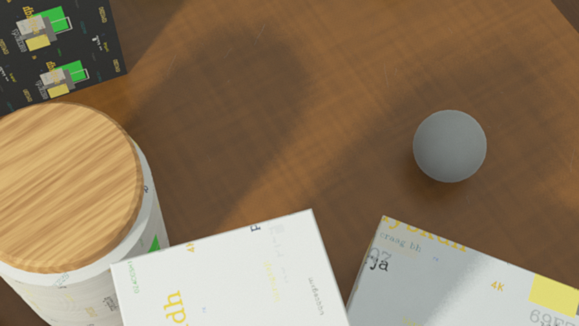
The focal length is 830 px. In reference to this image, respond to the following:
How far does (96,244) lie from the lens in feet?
1.176

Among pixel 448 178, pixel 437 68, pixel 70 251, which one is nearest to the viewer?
pixel 70 251

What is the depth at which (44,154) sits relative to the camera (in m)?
0.374

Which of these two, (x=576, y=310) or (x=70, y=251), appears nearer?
(x=70, y=251)

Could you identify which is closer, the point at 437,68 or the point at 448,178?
the point at 448,178

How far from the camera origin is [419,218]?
20.19 inches

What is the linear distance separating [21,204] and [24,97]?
0.559ft

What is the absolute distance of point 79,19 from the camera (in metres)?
0.469

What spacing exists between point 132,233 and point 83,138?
0.048 m

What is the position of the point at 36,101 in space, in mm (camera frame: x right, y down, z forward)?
(-159, -39, 526)

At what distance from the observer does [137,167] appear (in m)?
0.374

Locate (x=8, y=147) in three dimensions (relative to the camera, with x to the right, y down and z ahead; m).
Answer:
(-0.126, -0.007, 0.374)

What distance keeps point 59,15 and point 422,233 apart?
230mm

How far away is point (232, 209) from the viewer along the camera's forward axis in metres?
0.509

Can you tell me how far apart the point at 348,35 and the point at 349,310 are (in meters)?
0.219

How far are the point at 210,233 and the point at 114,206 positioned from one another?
0.141 meters

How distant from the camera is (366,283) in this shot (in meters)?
0.419

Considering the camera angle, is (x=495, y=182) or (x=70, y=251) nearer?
(x=70, y=251)

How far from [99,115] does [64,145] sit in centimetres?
2.1

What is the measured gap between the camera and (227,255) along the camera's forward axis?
11.09 inches

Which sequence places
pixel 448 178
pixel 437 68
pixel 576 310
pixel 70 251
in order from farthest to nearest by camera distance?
pixel 437 68 > pixel 448 178 > pixel 576 310 > pixel 70 251

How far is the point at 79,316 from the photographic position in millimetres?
425

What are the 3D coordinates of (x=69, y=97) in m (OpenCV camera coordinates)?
(-0.141, -0.041, 0.533)
